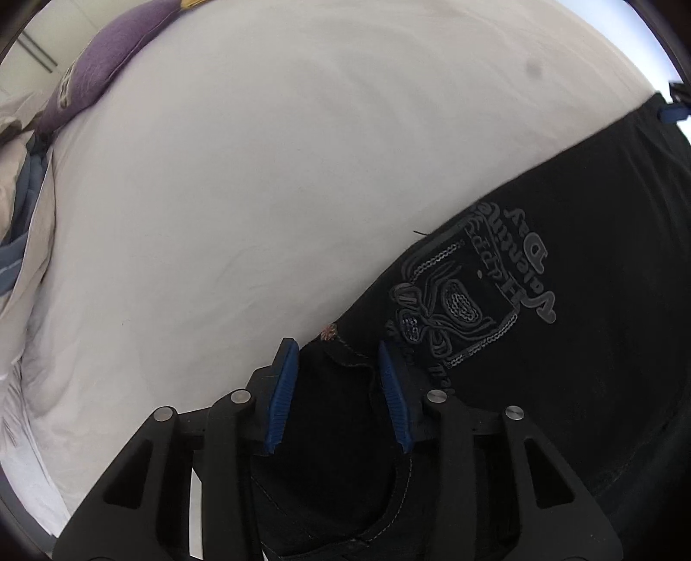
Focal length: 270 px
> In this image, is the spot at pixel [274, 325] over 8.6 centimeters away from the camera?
yes
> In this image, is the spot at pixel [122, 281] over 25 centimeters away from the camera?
no
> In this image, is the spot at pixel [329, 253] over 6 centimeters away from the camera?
yes
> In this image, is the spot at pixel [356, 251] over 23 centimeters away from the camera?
no
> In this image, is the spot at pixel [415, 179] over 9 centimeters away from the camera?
yes
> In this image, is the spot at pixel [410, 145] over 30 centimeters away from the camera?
no
